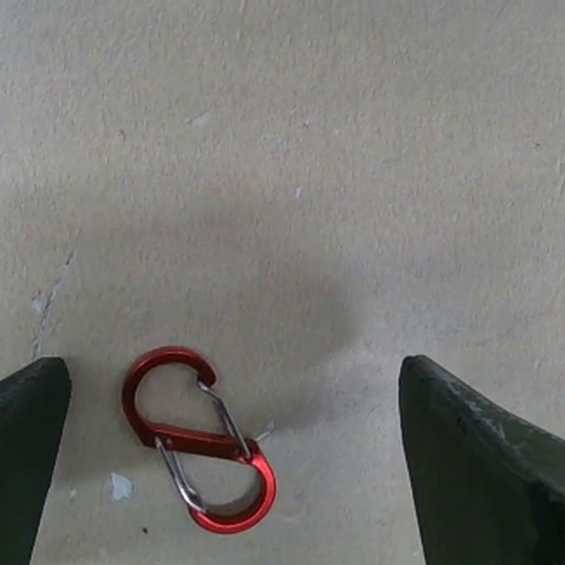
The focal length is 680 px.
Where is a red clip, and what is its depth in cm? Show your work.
Location: (234, 517)
Opposite edges: (165, 460), (232, 420)
Apparent size = sqrt((232 - 165)**2 + (460 - 420)**2) = 78 px
True size ~ 1.9 cm
Depth = focal length * true size / apparent size = 680 * 1.9 / 78 = 16.6 cm
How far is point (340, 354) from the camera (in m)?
0.167
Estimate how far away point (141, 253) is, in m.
0.152
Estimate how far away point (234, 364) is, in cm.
16.2
